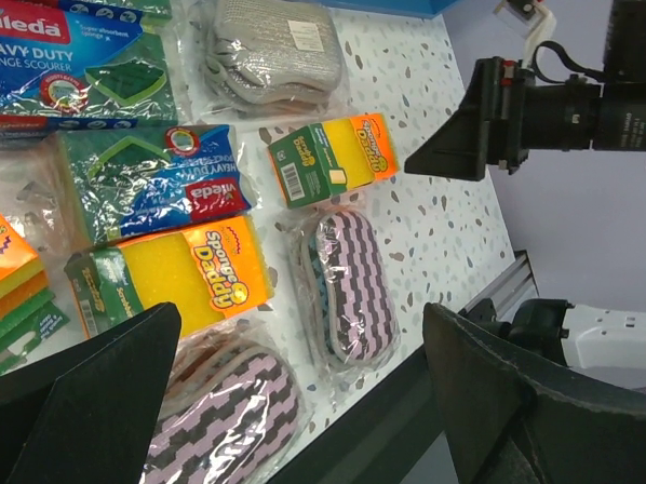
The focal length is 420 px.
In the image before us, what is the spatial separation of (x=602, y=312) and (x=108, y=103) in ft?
1.802

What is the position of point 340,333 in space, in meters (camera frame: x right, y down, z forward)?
(0.017, 0.086, 0.396)

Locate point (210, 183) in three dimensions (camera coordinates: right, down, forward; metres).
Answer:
(-0.083, -0.043, 0.310)

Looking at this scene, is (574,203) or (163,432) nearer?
(163,432)

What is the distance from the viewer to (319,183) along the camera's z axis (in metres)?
0.402

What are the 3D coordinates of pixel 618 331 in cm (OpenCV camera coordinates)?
(32.8, 9.9, 46.4)

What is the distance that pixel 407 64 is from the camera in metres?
0.651

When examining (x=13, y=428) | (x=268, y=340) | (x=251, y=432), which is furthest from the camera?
(x=268, y=340)

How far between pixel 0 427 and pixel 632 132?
41.1 cm

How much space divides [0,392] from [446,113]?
72.9 cm

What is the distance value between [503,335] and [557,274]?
0.326 metres

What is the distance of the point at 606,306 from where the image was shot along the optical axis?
2.480 feet

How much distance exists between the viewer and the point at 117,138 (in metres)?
0.274

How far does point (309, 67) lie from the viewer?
1.377 ft

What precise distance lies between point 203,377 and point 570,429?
0.296 m

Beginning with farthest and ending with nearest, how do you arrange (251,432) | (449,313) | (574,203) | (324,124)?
(574,203)
(324,124)
(251,432)
(449,313)

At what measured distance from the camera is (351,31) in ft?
1.857

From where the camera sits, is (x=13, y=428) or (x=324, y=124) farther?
(x=324, y=124)

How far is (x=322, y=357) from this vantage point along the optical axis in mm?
414

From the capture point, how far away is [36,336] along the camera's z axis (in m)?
0.280

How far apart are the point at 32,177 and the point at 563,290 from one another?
84.7cm

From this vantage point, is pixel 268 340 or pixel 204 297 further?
pixel 268 340

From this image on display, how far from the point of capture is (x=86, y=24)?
10.62 inches
